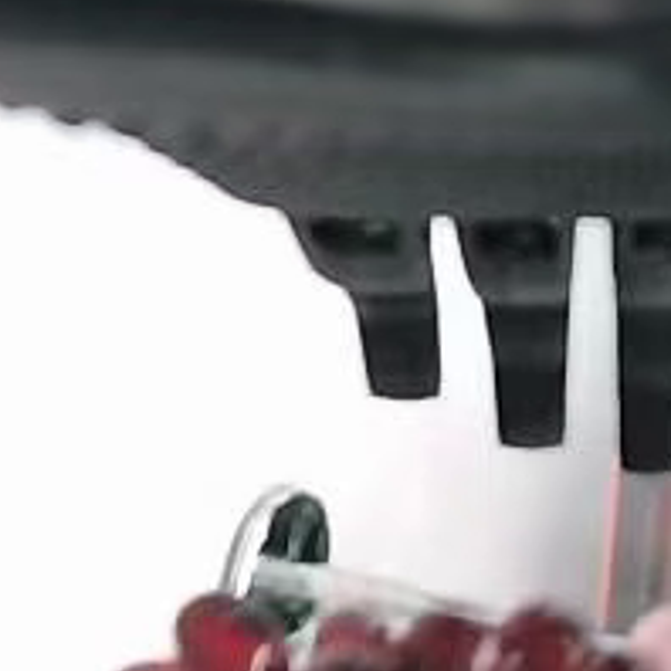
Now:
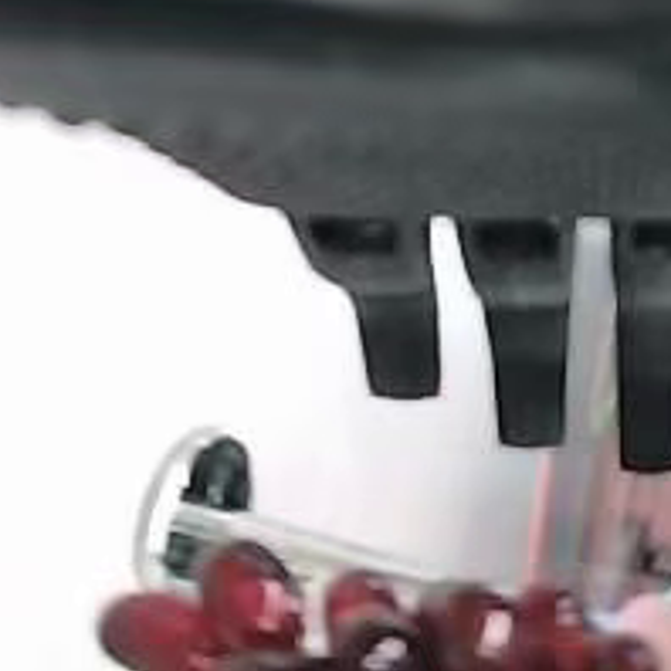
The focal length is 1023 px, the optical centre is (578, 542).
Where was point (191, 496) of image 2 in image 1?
[271, 552]
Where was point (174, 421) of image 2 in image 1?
[254, 478]
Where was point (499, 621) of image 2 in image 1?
moved
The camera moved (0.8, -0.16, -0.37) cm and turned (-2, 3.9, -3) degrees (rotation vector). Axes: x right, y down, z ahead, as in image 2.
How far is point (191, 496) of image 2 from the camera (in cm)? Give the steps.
In image 1: (271, 552)
Lens distortion: small
With the camera's turn undone = (271, 552) rotated by (2, -3.9, 3) degrees = (194, 498)
Shift in x = 194 - 191 = 3 px, too small to triangulate
Estimated depth ≈ 150.1 cm
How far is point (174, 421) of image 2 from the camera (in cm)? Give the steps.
In image 1: (254, 478)
Lens distortion: small
With the camera's turn undone = (254, 478) rotated by (2, -3.9, 3) degrees = (179, 421)
Shift in x = 179 - 174 = 5 px, too small to triangulate
Estimated depth ≈ 146.5 cm
